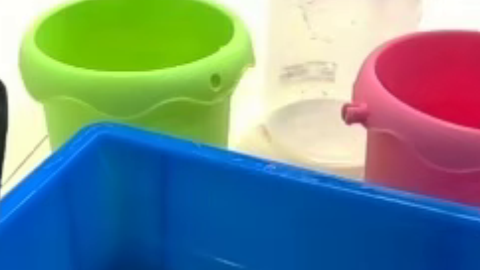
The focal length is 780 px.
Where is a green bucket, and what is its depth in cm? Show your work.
Location: (141, 78)
Endpoints: (20, 70), (246, 67)
Apparent size = sqrt((246 - 20)^2 + (70 - 67)^2) = 226 px
Physical size: about 10.5 cm
Depth = focal length * physical size / apparent size = 780 * 10.5 / 226 = 36.2 cm
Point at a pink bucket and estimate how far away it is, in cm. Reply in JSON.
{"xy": [429, 122], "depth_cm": 31.6}
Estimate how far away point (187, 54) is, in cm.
43.3
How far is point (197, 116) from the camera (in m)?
0.364
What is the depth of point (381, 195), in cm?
29.3
